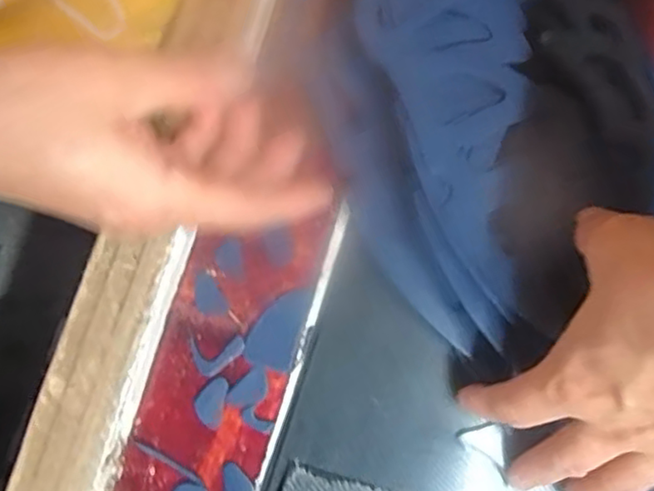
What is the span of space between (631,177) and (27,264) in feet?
3.977

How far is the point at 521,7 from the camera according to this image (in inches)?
10.97

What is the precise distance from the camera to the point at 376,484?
278 mm

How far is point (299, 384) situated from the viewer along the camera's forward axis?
291 mm

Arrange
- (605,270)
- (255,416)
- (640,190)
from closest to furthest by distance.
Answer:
1. (605,270)
2. (640,190)
3. (255,416)

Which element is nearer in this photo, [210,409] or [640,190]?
[640,190]

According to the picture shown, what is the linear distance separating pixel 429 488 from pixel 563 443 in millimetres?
70

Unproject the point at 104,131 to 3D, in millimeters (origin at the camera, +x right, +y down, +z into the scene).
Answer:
(-72, -37, 210)

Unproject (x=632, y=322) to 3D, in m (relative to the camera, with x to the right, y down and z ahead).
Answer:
(0.088, 0.022, 0.182)

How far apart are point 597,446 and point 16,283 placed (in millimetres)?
1245

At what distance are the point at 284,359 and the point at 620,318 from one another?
154 mm

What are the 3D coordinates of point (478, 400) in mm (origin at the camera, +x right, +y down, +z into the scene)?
(62, 64, 260)

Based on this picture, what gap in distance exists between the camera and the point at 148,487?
0.290m

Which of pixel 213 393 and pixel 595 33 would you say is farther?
pixel 213 393

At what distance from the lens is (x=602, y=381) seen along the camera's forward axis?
196 millimetres

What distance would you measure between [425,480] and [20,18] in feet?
0.811

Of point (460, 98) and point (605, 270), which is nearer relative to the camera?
point (605, 270)

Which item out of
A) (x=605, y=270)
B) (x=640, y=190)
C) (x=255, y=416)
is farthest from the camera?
(x=255, y=416)

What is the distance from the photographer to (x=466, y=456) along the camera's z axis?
280mm

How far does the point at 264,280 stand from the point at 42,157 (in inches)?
4.66

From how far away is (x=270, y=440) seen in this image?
0.944 ft

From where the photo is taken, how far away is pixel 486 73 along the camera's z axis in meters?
0.269

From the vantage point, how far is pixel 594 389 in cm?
19.9
